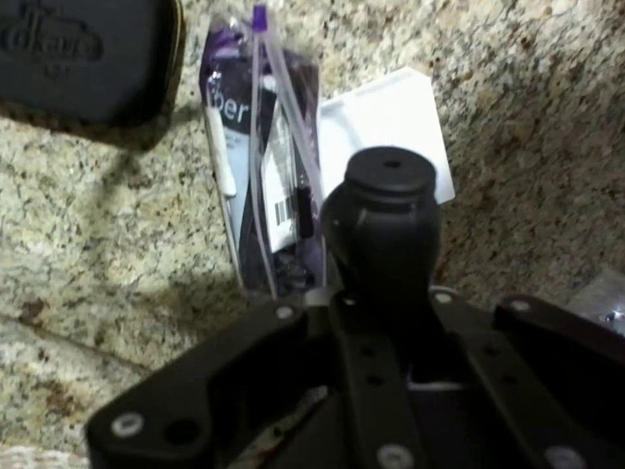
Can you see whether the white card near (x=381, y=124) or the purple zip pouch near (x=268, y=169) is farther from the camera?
the white card
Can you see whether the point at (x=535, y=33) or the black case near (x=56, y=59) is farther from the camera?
the point at (x=535, y=33)
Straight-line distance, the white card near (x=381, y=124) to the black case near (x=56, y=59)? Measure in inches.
about 8.5 inches
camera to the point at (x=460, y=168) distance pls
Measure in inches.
about 16.8 inches
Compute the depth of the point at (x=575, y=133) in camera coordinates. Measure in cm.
about 43.1 centimeters
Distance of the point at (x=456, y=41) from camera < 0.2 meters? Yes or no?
no
